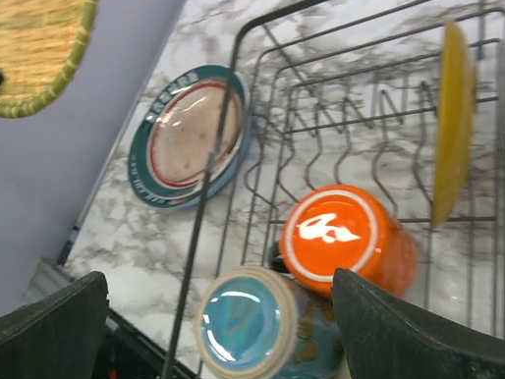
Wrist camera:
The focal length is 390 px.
> If the image were mistakenly rotated a full 360 degrees, which side of centre would the yellow plate at x=458, y=81 land on, right or left?
right
> Of the gripper's right or left sides in the wrist camera view, which one has the orange mug at x=340, y=228?
right
> With a dark bar growing down from the image's top, would the blue mug at x=265, y=333 stay uncovered longer than the orange mug at x=340, y=228?
yes
> With scissors working down from the picture's top, which of the blue mug at x=265, y=333 or the orange mug at x=340, y=228 do they reach first?
the orange mug
